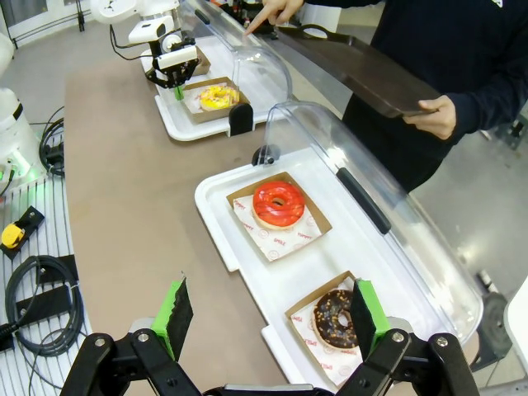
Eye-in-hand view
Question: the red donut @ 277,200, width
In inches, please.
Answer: roughly 3.4 in

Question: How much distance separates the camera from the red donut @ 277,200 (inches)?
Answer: roughly 20.1 in

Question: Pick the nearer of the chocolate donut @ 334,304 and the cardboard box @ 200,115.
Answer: the chocolate donut

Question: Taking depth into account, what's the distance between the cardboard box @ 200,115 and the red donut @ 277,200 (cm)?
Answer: roughly 27.5 cm

